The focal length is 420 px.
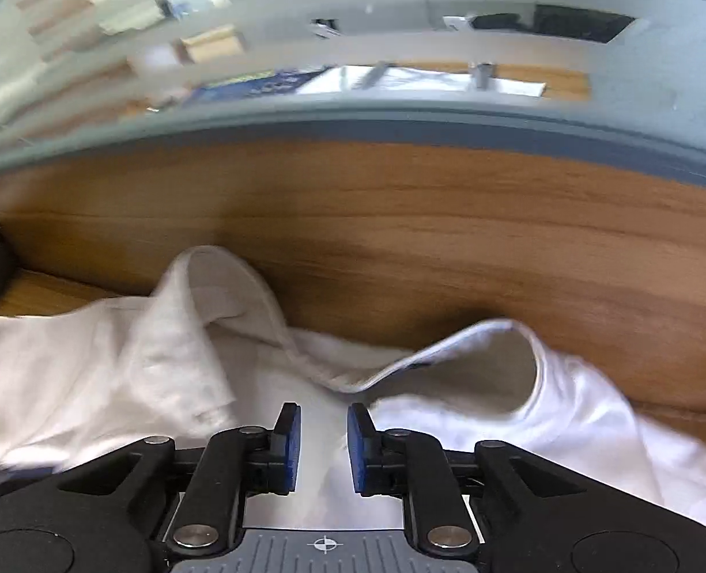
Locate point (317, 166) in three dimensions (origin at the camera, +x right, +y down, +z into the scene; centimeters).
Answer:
(-1.5, -5.1, 18.0)

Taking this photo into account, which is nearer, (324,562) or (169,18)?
(324,562)

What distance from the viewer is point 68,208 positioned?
10.86 inches

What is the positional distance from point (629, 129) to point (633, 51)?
0.092 ft

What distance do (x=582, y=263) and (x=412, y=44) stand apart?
0.353 ft

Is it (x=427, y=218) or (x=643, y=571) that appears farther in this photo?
(x=427, y=218)

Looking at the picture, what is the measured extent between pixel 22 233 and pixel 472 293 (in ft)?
1.341

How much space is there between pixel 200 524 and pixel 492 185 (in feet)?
0.479

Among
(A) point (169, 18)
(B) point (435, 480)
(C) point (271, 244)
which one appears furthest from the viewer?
(C) point (271, 244)

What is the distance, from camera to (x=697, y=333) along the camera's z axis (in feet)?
0.500

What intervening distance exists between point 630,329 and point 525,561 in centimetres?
16.2

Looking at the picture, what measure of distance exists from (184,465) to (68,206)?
11.14 inches

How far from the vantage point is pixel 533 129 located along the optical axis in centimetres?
13.3

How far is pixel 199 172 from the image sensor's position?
20.7 cm

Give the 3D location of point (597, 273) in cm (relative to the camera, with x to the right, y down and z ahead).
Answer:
(10.2, -0.6, 16.1)

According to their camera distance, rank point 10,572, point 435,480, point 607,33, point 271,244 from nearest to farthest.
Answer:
point 10,572 < point 435,480 < point 607,33 < point 271,244

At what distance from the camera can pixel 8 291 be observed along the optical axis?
35.7 cm

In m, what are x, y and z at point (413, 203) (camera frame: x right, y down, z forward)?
(0.025, -0.034, 0.176)

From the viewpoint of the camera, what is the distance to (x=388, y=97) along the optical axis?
15.0cm

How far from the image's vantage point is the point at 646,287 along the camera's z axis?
0.503 feet

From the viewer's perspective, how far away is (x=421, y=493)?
6.9 cm

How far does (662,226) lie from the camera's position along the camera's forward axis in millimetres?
133

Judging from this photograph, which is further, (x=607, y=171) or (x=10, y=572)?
(x=607, y=171)
